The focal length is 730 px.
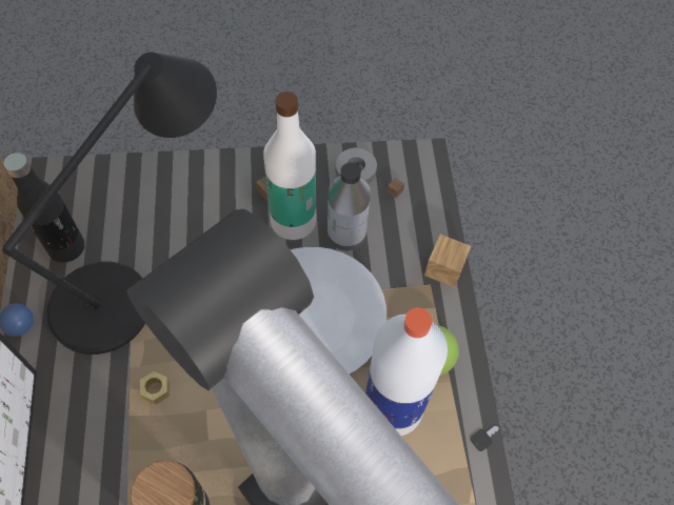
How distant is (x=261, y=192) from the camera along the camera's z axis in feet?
4.063

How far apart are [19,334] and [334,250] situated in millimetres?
493

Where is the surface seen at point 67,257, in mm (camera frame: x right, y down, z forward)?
(-431, 8, 1168)

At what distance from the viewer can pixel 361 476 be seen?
1.512 feet

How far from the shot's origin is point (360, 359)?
1085 mm

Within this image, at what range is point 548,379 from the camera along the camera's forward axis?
6.253 feet

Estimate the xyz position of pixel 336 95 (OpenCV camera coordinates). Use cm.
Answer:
(-0.2, -51.3, 237.1)

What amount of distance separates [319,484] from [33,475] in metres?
0.696

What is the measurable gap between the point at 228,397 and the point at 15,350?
439 millimetres

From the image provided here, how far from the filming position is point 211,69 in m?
2.413

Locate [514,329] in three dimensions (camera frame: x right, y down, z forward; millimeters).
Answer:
(482, 210, 1974)

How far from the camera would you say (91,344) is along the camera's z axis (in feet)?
3.577

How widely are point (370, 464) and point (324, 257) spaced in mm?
722

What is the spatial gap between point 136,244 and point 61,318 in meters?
0.169

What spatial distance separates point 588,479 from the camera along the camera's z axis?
70.10 inches

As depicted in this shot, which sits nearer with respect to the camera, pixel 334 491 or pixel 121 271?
pixel 334 491

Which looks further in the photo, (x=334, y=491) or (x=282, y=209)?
(x=282, y=209)

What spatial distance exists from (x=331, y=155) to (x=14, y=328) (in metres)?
0.590

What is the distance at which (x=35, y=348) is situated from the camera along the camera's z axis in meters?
1.105

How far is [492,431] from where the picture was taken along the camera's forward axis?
3.461 ft
